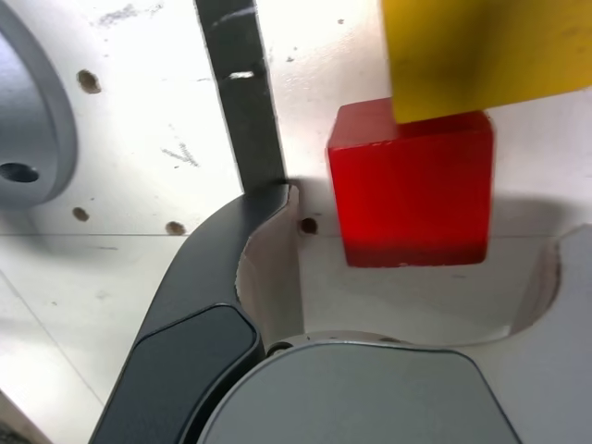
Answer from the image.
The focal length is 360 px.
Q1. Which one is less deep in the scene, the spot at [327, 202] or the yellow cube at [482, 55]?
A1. The yellow cube at [482, 55]

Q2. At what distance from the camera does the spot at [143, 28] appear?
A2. 12.3 cm

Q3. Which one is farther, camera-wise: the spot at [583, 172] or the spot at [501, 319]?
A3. The spot at [501, 319]

